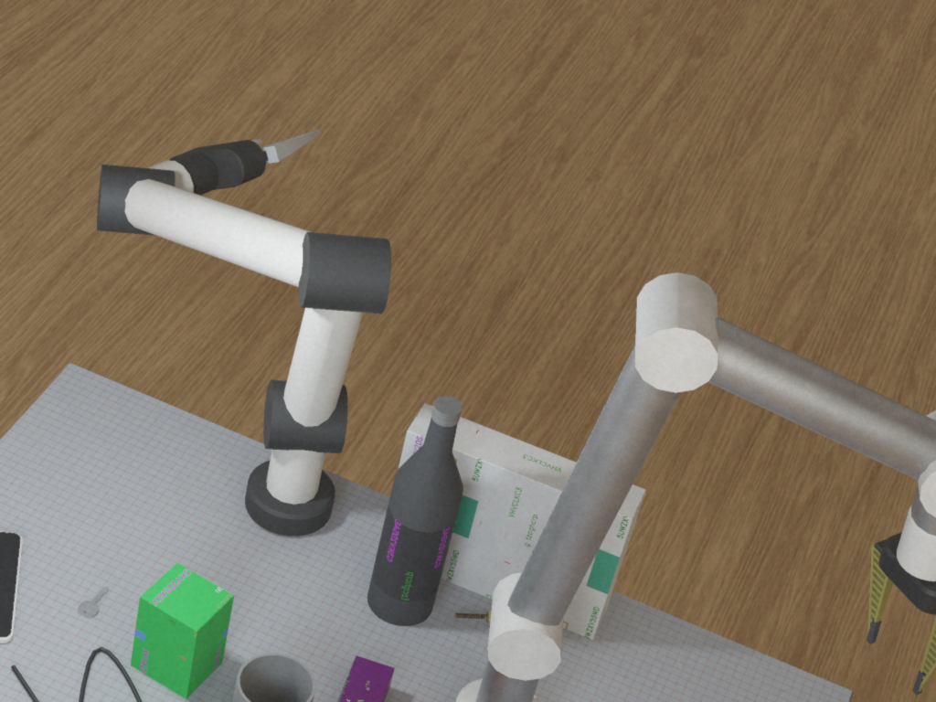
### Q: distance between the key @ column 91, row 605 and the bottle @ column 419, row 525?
~0.37m

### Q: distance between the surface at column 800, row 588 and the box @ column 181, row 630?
~1.58m

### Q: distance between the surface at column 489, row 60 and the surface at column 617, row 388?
~2.68m

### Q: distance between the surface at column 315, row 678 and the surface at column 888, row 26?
~3.12m

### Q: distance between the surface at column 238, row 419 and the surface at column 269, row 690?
~1.38m

